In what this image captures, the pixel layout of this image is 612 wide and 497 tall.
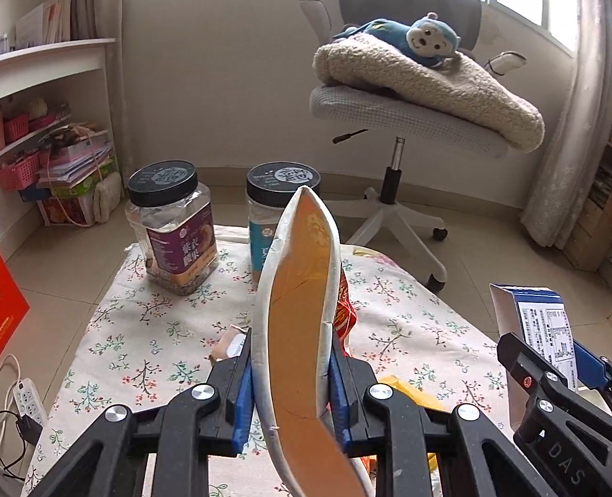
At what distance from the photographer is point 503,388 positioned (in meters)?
0.294

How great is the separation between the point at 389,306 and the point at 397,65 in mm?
466

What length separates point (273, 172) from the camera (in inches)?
14.28

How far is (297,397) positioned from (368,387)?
26mm

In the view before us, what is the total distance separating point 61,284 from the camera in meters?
0.694

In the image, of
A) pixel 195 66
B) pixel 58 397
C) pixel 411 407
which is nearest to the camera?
pixel 411 407

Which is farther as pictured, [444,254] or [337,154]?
[337,154]

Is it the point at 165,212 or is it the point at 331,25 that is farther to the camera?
the point at 331,25

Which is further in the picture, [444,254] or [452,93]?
[444,254]

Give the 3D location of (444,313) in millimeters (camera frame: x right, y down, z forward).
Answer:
(239, 108, 452)

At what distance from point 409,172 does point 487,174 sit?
1.420 feet

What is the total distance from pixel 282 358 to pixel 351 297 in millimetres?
318

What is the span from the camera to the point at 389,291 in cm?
43.1

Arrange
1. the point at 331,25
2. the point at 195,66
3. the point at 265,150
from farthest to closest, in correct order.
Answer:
the point at 265,150
the point at 195,66
the point at 331,25

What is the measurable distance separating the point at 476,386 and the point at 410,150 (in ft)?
3.622

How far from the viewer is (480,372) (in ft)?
1.043

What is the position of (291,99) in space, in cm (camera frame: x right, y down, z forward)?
(-5.1, -60.0, 106.2)

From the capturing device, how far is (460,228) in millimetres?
1175

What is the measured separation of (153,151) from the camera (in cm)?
114.1

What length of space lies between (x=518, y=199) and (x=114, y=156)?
2.004m

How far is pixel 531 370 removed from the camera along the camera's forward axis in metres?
0.098

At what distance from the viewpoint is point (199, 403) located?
0.067 meters

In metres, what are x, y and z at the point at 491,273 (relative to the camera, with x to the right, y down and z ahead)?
(0.703, 0.085, 0.935)
